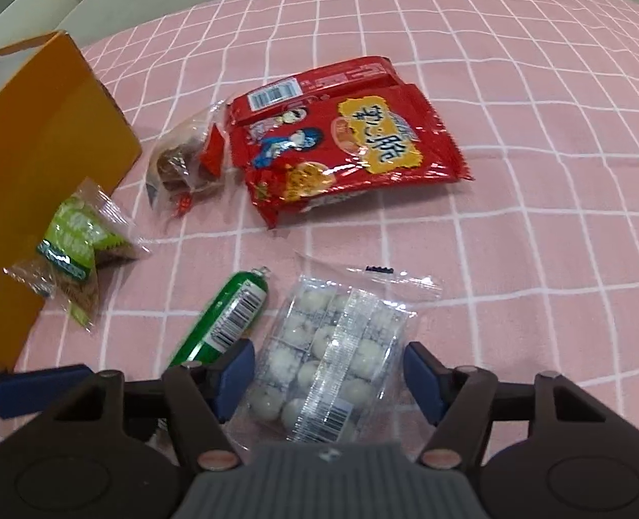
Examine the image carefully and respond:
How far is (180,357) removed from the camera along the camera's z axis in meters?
0.153

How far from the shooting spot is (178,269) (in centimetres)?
20.0

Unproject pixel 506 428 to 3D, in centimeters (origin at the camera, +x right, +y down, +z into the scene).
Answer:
(7.5, 6.8, 13.0)

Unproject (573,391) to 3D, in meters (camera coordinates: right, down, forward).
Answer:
(0.060, 0.031, 0.071)

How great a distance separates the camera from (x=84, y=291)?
18.1cm

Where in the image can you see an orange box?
(5, 171)

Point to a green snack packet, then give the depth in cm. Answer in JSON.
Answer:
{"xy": [77, 242], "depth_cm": 17.3}

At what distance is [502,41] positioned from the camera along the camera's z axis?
0.253 m

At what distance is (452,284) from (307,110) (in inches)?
4.98

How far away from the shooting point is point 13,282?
179mm

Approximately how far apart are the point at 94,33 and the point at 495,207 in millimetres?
590

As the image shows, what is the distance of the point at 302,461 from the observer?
0.056 metres

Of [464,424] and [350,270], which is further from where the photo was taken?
[350,270]

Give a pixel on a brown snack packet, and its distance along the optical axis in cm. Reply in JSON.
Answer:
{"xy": [183, 161], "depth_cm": 18.8}

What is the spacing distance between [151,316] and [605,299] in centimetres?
23.8

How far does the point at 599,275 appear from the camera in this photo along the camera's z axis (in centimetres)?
15.9

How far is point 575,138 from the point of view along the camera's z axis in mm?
198

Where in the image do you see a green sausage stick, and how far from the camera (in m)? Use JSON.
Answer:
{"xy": [224, 324], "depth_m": 0.160}

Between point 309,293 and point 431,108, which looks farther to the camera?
point 431,108

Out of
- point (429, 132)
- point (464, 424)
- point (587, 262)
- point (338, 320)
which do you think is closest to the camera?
point (464, 424)

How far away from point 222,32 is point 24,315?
303 millimetres
